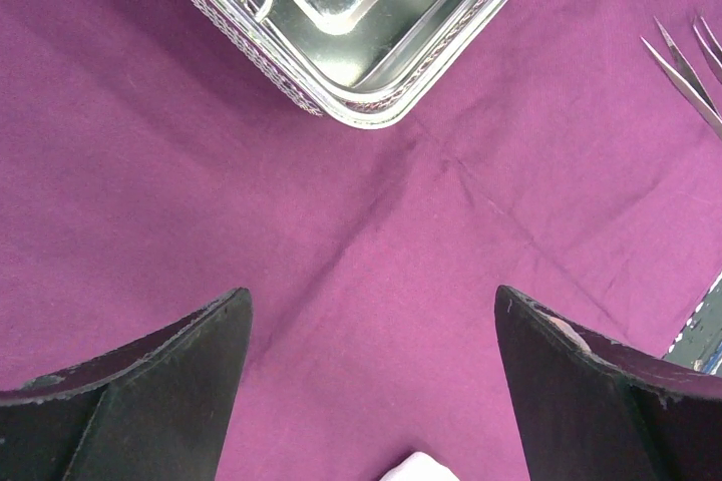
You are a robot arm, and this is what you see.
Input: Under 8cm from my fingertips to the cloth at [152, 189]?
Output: No.
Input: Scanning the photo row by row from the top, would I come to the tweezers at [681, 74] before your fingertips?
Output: Yes.
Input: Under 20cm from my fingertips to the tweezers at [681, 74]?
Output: No.
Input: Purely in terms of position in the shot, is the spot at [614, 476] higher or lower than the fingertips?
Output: Lower.
